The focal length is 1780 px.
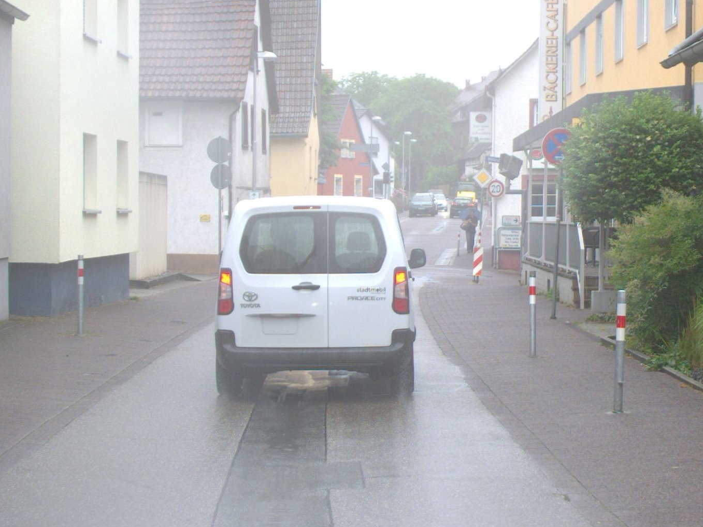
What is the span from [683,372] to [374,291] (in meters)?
3.71

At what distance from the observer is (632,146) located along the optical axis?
25420 mm

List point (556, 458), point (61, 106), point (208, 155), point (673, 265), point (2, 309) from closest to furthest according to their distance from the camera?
point (556, 458) < point (673, 265) < point (2, 309) < point (61, 106) < point (208, 155)

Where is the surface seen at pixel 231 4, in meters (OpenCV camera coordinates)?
(-3.57, -7.66, 52.81)

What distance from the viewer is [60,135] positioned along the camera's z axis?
26510 millimetres

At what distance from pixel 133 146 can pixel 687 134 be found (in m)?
11.3

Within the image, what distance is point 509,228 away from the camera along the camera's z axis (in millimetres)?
58620

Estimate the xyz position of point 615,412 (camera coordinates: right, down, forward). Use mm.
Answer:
(2143, 1199, 14396)

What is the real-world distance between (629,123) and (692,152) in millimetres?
985

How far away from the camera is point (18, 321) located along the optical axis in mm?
25167

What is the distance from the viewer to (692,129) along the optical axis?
25.4m

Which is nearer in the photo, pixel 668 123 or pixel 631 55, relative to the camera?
pixel 668 123

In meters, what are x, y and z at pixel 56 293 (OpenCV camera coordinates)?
(-4.44, 0.44, 26.71)

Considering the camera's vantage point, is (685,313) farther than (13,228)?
No

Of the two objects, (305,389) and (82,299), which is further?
(82,299)

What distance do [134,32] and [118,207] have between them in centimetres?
396

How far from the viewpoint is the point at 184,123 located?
51.3m

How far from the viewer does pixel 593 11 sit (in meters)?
43.8

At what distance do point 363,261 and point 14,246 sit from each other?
34.9 feet

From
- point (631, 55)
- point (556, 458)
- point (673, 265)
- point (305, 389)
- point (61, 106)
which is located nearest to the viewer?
point (556, 458)

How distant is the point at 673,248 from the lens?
19.3m

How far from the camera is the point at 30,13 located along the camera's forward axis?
80.4 feet

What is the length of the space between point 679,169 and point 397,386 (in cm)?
1091
